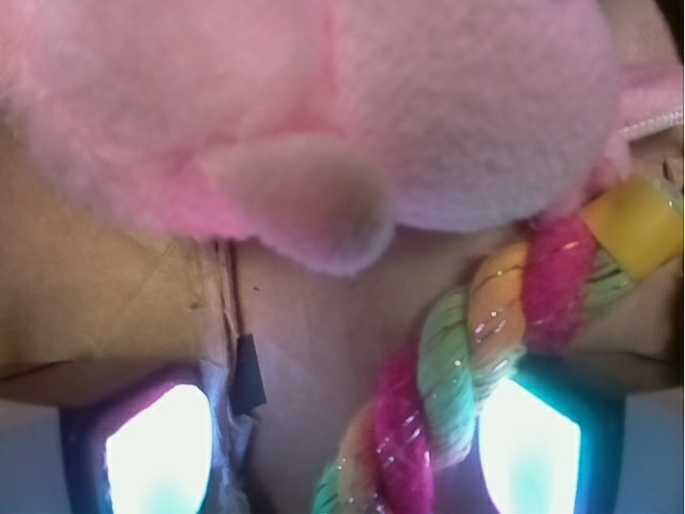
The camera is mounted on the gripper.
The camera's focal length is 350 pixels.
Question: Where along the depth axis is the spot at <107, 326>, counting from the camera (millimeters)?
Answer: 82 millimeters

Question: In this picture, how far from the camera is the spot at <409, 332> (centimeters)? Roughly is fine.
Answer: 7 centimeters

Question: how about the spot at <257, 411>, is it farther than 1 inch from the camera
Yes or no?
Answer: yes

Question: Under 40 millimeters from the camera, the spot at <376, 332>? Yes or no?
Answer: no

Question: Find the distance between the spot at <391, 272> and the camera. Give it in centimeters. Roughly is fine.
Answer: 7 centimeters

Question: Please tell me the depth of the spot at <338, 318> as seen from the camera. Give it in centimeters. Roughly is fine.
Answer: 7 centimeters

